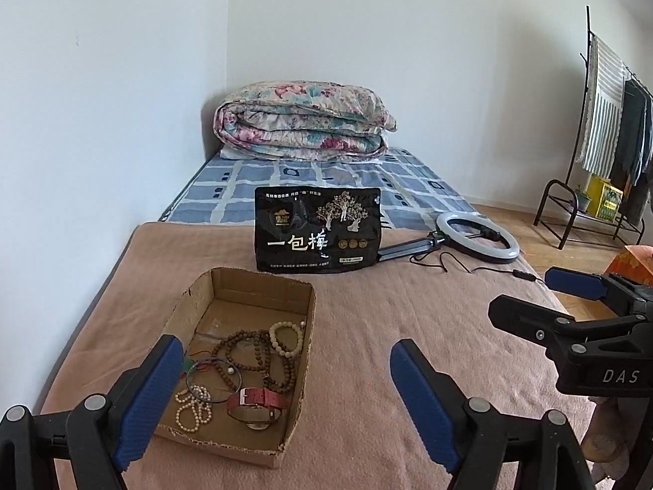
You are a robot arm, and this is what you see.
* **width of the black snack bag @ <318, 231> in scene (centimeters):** 15.5
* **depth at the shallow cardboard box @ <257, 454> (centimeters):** 23.7
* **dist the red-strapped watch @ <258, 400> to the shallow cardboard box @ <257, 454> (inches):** 2.2
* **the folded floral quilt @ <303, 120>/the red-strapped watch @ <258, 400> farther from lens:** folded floral quilt
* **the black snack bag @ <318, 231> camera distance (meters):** 0.549
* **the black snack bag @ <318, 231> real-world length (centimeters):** 23.4
